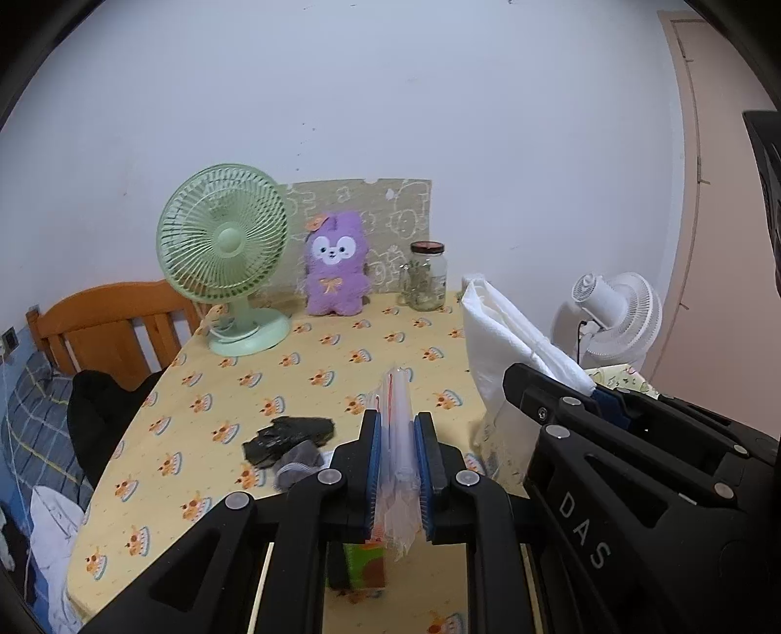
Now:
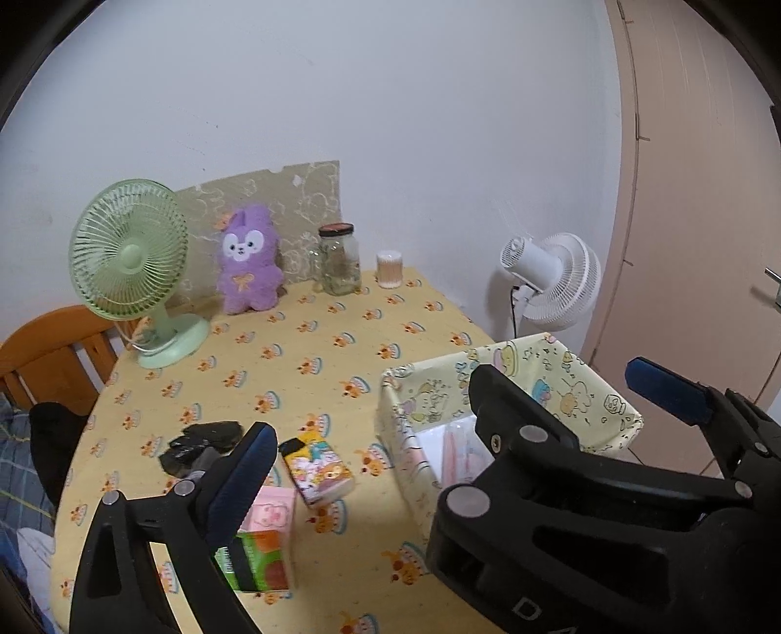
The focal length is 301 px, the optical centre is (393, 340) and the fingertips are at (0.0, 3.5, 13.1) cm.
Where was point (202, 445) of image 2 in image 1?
[297, 438]
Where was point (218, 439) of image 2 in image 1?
[313, 434]
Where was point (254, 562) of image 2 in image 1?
[352, 559]
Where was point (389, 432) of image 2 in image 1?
[492, 441]
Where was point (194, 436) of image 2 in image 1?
[288, 427]
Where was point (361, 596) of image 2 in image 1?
[452, 596]
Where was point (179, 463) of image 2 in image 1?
[266, 453]
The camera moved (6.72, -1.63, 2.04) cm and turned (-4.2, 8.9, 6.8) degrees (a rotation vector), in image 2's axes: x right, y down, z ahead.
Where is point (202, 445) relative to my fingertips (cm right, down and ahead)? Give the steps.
Same point in image 1: (297, 438)
Lens distortion: too large to triangulate
Depth: about 25.0 cm
Right of the camera: about -19.6 cm
Down from the camera: about 10.7 cm
Offset = (right, down, depth) - fingertips = (-19.6, 10.7, 25.0) - (0.0, 3.5, 13.1) = (-19.6, 7.2, 11.9) cm
Would closing now pinch that exact spot? no
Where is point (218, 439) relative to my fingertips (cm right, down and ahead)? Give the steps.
Same point in image 1: (313, 434)
Lens distortion: too large to triangulate
Depth: about 26.7 cm
Right of the camera: about -18.5 cm
Down from the camera: about 10.4 cm
Offset = (right, down, depth) - fingertips = (-18.5, 10.4, 26.7) - (0.0, 3.5, 13.1) = (-18.5, 6.9, 13.6) cm
Would closing now pinch that exact spot? no
